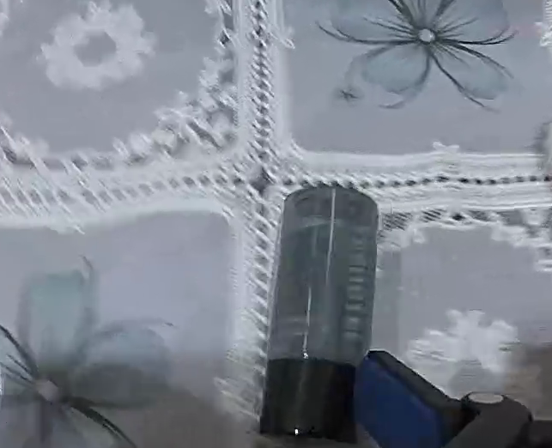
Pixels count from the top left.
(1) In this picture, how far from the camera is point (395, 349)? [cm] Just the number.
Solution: 17.8
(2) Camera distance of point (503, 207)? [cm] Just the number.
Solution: 19.6
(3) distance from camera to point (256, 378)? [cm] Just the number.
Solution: 17.5
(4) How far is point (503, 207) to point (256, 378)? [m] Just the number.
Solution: 0.094
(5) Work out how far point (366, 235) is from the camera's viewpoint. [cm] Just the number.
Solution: 16.5
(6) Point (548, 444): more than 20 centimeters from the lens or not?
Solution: nope
